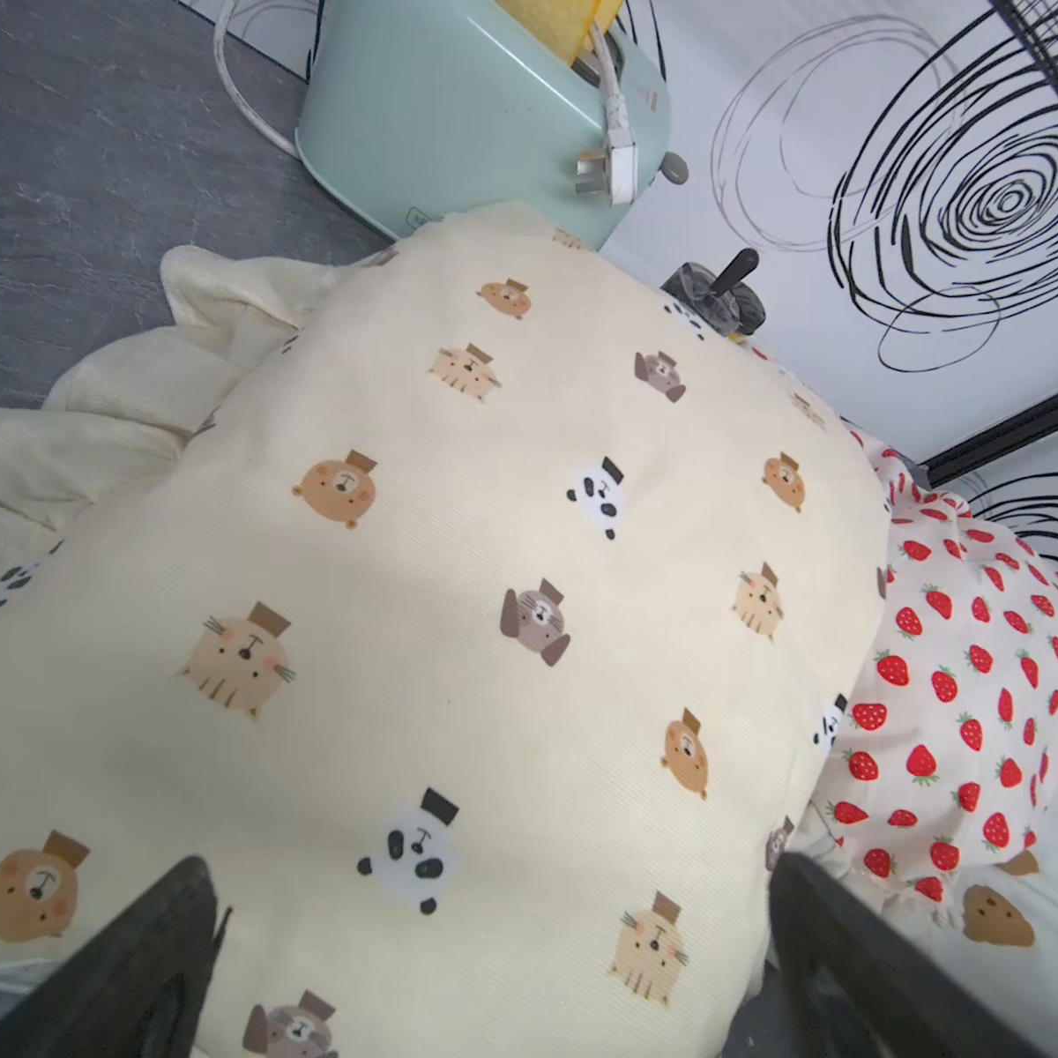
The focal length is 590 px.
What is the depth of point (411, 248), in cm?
28.7
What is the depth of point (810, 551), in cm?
27.0
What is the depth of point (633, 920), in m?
0.182
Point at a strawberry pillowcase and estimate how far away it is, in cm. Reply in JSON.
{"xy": [974, 711], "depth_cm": 33.2}
